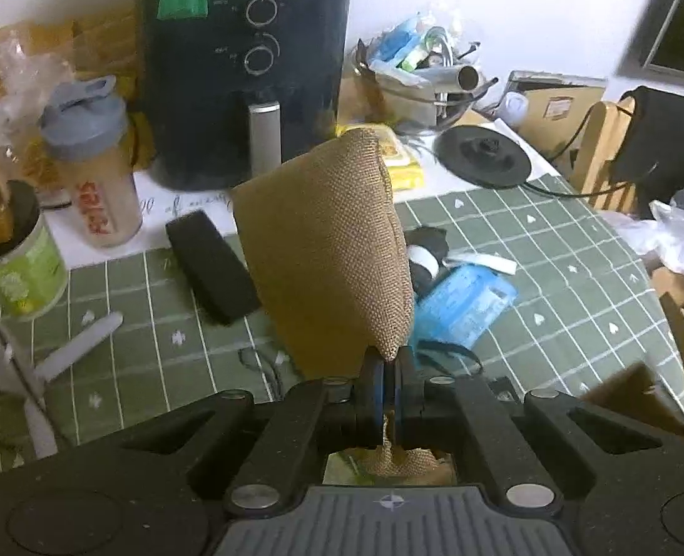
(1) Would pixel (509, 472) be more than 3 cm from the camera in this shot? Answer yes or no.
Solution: yes
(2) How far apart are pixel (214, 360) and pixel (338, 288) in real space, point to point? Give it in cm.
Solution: 32.4 cm
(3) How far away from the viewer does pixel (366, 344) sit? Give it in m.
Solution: 0.150 m
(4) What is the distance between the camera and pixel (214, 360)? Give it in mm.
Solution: 440 mm
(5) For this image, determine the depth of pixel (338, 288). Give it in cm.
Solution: 15.1 cm
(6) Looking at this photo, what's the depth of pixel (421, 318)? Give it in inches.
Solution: 18.6 in
